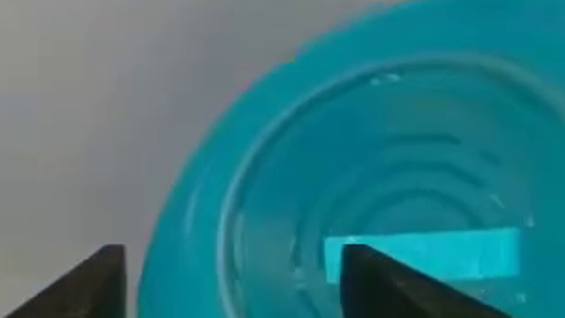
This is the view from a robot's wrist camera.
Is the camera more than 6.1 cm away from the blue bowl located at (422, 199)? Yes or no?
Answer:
yes
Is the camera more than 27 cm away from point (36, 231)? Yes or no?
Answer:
no
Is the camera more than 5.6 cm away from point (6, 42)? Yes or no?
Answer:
yes
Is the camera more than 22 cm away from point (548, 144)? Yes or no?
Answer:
no
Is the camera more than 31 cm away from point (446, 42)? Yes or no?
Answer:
no
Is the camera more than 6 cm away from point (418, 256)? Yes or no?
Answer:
yes
